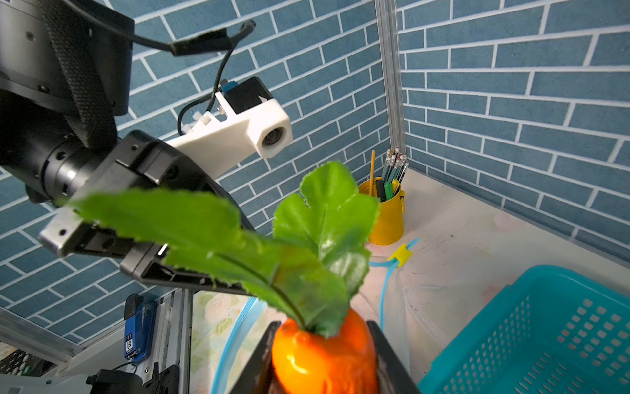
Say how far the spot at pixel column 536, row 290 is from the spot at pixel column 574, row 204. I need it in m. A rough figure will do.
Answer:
0.24 m
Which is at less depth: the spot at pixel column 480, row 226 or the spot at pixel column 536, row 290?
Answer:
the spot at pixel column 536, row 290
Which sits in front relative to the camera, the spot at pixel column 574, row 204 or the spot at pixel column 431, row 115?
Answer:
the spot at pixel column 574, row 204
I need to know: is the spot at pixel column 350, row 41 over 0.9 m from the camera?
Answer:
no
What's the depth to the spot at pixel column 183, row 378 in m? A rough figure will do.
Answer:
0.42 m
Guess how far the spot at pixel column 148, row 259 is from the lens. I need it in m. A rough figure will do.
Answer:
0.12 m
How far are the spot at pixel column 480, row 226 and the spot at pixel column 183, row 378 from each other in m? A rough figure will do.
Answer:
0.66 m
